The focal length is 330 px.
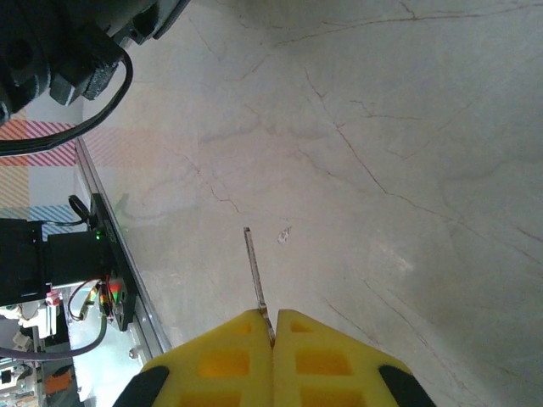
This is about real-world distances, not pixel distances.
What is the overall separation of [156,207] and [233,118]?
0.137 meters

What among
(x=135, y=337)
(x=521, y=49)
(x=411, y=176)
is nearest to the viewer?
(x=521, y=49)

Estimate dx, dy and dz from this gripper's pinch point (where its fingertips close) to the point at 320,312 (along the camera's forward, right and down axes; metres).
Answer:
(0.039, 0.019, 0.008)

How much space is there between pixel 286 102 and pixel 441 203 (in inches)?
3.04

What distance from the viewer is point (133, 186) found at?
0.331 metres

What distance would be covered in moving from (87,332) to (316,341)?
681 mm

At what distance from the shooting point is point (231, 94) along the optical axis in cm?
17.6

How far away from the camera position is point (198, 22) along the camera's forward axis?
20.1 centimetres

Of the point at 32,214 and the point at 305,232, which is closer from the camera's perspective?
the point at 305,232

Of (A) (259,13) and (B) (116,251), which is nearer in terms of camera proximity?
(A) (259,13)

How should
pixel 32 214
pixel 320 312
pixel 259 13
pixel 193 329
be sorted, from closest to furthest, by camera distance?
pixel 320 312 → pixel 259 13 → pixel 193 329 → pixel 32 214

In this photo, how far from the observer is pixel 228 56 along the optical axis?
17.6 centimetres

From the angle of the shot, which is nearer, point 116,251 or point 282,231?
point 282,231

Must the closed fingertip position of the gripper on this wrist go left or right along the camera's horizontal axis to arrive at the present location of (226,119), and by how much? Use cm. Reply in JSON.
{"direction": "left", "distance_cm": 2.4}

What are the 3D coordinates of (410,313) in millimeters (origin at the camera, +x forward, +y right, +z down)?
(101, 44, 33)

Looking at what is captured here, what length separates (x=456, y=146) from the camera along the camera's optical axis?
3.46 inches

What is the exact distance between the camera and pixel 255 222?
164 millimetres

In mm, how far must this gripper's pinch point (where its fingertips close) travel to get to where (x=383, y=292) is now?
40

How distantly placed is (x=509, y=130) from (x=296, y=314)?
0.068 meters

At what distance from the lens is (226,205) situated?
0.610ft

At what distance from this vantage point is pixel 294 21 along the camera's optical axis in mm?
135

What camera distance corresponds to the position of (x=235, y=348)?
2.78 inches

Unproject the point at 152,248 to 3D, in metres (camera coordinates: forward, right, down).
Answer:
(0.294, -0.102, 0.039)

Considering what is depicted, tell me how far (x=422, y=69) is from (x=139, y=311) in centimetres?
33.5

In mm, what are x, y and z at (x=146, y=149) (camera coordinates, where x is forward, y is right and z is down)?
(293, -107, -48)

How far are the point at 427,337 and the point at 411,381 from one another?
4.6cm

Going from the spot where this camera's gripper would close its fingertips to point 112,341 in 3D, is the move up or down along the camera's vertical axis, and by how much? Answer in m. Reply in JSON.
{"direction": "down", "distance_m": 0.145}
